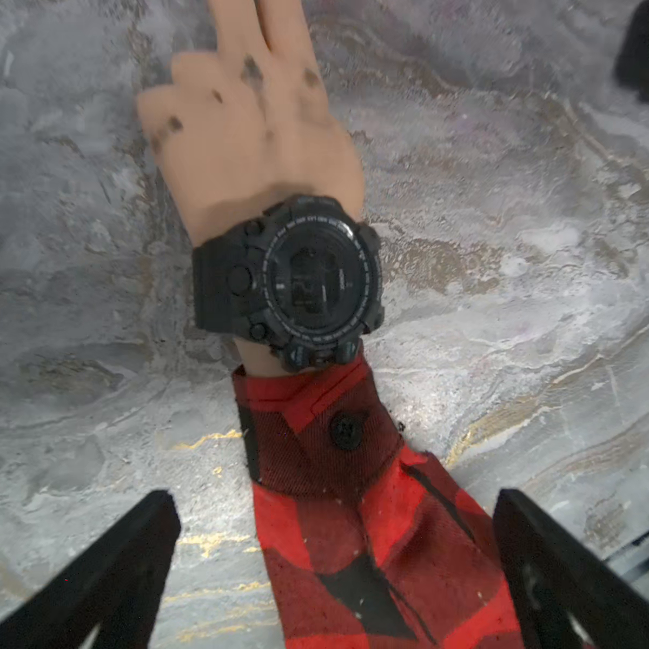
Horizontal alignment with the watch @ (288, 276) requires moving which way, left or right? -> left
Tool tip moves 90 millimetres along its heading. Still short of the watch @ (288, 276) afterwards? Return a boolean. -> false
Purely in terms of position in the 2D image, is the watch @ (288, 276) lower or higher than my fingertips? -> higher
